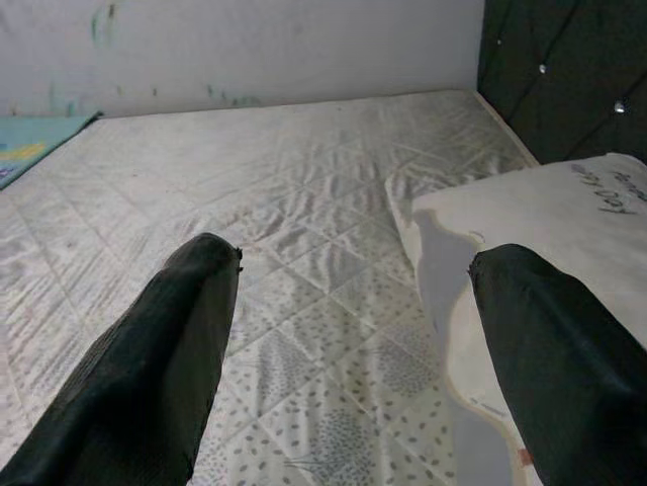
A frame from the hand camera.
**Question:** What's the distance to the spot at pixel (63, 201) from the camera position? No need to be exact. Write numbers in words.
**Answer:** Ninety-four centimetres

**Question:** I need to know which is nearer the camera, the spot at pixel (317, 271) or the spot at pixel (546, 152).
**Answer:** The spot at pixel (317, 271)

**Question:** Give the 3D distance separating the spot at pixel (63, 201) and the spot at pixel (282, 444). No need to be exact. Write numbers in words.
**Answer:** Eighty centimetres

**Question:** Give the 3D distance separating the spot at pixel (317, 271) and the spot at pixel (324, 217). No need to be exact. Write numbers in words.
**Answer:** Sixteen centimetres

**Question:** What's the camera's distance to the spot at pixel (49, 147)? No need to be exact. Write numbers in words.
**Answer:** One hundred twenty-one centimetres

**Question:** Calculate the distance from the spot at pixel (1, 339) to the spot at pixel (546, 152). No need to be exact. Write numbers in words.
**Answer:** One hundred centimetres

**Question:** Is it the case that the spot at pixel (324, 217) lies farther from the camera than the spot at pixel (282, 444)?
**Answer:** Yes

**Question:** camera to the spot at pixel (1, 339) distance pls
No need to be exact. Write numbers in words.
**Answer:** Sixty-one centimetres

